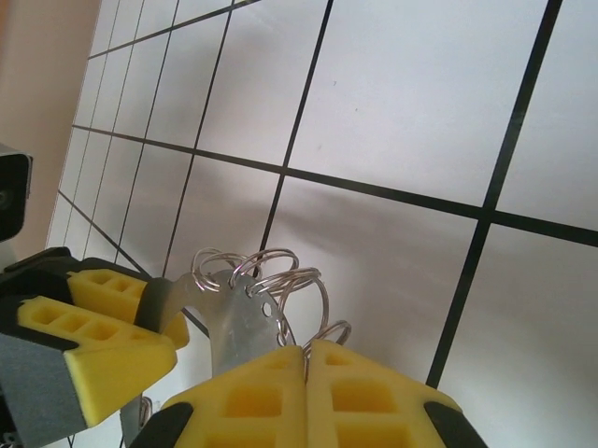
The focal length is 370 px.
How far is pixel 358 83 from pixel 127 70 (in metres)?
0.335

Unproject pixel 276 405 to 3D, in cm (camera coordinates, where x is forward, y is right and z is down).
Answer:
(7.1, -0.4, 3.4)

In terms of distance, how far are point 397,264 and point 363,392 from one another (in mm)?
68

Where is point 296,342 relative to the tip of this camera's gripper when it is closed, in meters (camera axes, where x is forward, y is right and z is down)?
(0.069, -0.003, 0.016)

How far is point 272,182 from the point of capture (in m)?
0.190

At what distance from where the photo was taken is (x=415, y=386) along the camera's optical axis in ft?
0.223

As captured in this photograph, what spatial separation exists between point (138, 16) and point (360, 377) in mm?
450

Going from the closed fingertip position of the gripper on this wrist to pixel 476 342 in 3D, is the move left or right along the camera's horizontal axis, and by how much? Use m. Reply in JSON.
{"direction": "right", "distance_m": 0.051}

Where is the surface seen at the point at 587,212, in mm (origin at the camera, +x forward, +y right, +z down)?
(95, 75, -4)

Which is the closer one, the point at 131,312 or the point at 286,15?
the point at 131,312

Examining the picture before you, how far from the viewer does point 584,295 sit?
0.306 feet

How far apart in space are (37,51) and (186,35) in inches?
16.46

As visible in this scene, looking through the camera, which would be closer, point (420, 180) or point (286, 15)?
point (420, 180)

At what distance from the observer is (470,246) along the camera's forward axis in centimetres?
11.5

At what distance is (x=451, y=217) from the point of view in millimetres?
121

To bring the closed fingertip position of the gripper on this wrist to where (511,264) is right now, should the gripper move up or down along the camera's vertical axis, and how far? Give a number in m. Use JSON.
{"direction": "up", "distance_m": 0.024}

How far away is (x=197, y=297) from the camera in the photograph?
17.2 cm

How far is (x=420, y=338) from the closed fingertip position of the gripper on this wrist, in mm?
48

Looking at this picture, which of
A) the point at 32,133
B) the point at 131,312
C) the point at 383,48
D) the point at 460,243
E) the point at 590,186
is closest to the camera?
the point at 590,186

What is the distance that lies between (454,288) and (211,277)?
10.1 cm

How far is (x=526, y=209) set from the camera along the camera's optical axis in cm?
10.5

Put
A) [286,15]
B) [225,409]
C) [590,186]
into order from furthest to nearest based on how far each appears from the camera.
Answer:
[286,15]
[590,186]
[225,409]

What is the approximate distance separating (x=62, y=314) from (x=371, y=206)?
135 millimetres

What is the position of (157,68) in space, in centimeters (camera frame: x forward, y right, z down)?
(33.0, -12.7, -14.3)

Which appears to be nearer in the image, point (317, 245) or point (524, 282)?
point (524, 282)

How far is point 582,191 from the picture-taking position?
96mm

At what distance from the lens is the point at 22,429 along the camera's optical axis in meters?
0.145
